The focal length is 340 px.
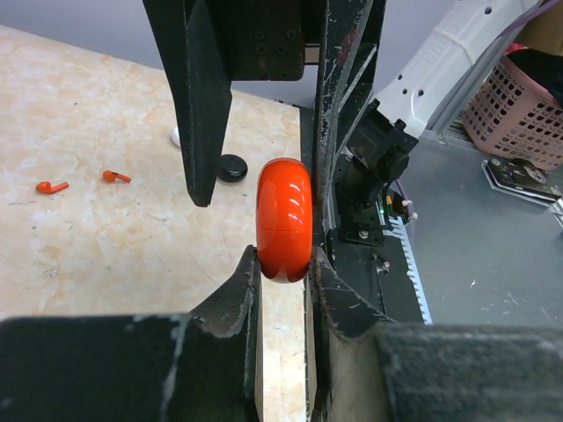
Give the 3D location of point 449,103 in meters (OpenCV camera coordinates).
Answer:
(0.362, -0.240, 0.757)

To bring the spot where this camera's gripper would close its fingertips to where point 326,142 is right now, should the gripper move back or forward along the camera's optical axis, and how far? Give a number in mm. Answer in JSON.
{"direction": "back", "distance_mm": 24}

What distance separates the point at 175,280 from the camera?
0.372 meters

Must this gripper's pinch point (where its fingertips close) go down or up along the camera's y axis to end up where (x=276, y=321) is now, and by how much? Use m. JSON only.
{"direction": "down", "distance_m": 0.101}

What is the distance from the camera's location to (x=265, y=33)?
0.157 meters

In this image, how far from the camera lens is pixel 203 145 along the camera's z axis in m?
0.140

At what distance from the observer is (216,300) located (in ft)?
0.307

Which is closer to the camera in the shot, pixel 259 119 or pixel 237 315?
pixel 237 315

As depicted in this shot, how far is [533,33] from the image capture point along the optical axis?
630 mm

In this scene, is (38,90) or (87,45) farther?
(87,45)

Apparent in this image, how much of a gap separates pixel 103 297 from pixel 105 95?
0.359 meters

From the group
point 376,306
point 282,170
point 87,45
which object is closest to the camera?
point 282,170

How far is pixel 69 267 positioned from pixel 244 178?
0.251 metres

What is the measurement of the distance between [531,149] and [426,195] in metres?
0.357

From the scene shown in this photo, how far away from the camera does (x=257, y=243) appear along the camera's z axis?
0.401ft

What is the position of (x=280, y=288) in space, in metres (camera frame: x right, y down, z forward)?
(-0.007, 0.091, 0.405)

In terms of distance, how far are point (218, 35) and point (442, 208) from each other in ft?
1.795

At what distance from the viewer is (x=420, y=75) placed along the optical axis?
405mm

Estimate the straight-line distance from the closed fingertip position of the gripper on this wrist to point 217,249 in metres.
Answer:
0.280

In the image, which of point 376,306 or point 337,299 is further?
point 376,306

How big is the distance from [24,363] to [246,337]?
0.192ft

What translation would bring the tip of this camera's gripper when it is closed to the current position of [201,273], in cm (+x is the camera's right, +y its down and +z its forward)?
(-9.6, 5.1, 23.8)

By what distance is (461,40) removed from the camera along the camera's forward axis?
1.239ft

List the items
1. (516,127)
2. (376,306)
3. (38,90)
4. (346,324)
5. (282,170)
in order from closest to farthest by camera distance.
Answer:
(346,324), (282,170), (376,306), (38,90), (516,127)

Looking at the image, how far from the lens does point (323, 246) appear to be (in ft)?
1.574

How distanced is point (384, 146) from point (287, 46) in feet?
0.982

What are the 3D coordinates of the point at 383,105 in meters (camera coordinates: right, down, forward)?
(0.124, -0.135, 0.433)
